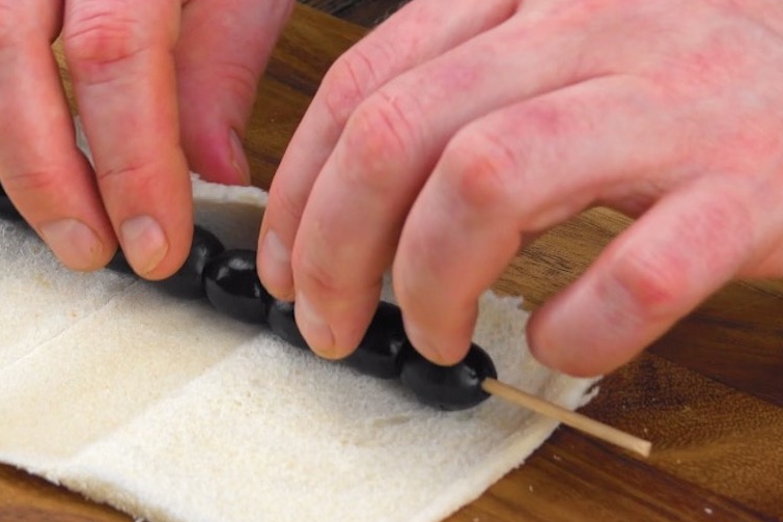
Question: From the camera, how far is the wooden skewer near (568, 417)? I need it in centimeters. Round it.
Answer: Approximately 49 centimetres.

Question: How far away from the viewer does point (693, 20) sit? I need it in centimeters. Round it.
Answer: Somewhere near 48 centimetres.

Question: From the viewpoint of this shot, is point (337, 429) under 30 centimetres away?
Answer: no

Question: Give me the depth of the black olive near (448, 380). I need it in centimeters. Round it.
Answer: The depth is 50 centimetres.

